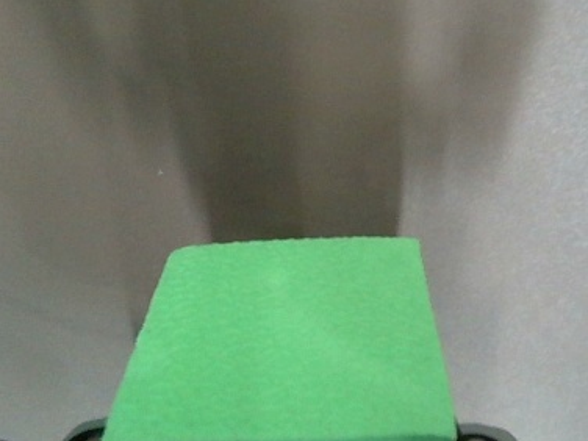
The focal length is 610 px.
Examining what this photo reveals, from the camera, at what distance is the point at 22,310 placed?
0.250m

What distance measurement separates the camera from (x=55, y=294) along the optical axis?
9.46 inches

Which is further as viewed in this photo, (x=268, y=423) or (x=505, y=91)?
(x=505, y=91)

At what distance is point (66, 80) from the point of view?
18.7cm

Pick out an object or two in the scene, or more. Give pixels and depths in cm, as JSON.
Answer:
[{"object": "green block", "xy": [283, 382], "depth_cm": 11.1}]

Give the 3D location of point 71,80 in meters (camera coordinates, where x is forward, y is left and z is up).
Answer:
(0.187, 0.067, 0.043)

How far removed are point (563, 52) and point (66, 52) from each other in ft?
0.459

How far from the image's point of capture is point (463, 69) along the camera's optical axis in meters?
0.152

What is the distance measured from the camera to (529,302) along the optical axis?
18.5cm

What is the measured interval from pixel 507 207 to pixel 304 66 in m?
0.070

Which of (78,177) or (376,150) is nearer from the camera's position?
(376,150)

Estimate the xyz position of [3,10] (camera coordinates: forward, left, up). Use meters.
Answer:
(0.180, 0.085, 0.062)

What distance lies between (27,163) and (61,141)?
0.059ft

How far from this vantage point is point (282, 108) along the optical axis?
0.173m

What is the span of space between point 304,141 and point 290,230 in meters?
0.032

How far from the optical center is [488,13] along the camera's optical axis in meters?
0.143

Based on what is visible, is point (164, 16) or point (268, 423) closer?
point (268, 423)

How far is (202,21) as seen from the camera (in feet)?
0.541
